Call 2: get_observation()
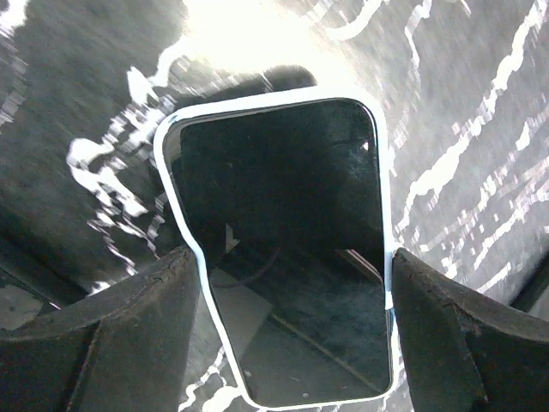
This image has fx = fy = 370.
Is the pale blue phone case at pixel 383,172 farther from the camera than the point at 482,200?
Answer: no
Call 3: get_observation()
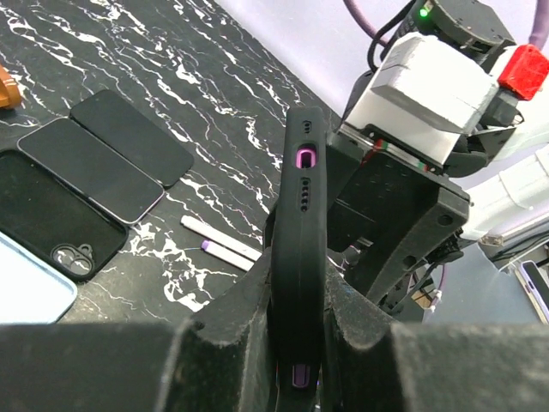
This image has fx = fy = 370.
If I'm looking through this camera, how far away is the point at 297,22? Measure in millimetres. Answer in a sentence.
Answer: The point at 297,22 appears at a camera distance of 754 millimeters.
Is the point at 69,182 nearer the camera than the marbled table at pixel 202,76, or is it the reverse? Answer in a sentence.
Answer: Depth-wise, of the point at 69,182 and the marbled table at pixel 202,76, the nearer is the point at 69,182.
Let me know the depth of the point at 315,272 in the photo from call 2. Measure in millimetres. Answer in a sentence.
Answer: Measured from the camera, the point at 315,272 in the photo from call 2 is 144 millimeters away.
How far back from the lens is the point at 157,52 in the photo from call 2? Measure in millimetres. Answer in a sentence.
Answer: The range from the camera to the point at 157,52 in the photo from call 2 is 121 millimeters.
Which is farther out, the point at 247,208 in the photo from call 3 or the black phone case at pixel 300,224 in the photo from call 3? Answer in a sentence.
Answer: Looking at the point at 247,208 in the photo from call 3 and the black phone case at pixel 300,224 in the photo from call 3, the one further back is the point at 247,208 in the photo from call 3.
